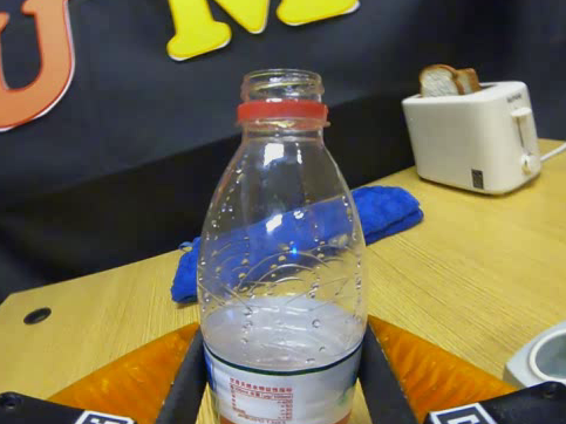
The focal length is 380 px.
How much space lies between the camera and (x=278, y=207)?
0.345 feet

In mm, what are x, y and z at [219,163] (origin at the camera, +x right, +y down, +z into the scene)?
(-107, -92, 615)

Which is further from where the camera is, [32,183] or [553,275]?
[32,183]

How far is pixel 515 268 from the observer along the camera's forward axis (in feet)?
1.091

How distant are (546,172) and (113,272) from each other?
0.783 m

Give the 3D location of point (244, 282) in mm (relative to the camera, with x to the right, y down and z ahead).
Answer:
(-11, 24, 106)

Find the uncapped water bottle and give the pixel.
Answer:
(283, 294)

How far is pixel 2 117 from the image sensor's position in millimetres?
517

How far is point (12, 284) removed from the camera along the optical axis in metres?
0.620

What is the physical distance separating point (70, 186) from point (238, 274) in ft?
1.942

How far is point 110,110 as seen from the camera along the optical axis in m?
0.548

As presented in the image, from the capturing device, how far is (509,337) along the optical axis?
9.70 inches

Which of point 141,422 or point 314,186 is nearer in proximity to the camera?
point 141,422

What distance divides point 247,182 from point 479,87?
1.754 feet

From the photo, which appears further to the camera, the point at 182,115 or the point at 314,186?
the point at 182,115

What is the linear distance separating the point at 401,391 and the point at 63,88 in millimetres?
669

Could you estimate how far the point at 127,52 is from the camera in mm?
525

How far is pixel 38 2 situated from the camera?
0.471 meters
